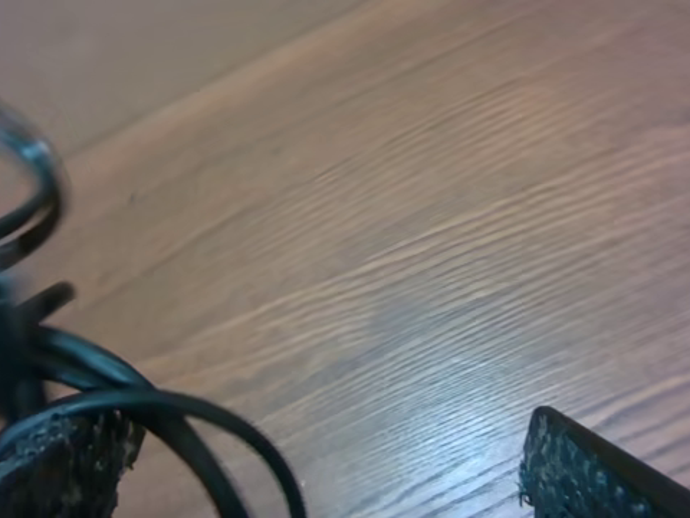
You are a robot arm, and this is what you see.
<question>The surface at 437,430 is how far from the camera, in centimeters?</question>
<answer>29.2 cm</answer>
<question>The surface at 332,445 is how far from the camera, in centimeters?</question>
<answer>30.7 cm</answer>
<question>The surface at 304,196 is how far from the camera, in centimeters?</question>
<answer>44.2 cm</answer>
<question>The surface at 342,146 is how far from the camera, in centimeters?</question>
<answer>46.3 cm</answer>
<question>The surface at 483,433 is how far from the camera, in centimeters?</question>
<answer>28.3 cm</answer>
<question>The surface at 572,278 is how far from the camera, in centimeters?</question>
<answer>31.8 cm</answer>
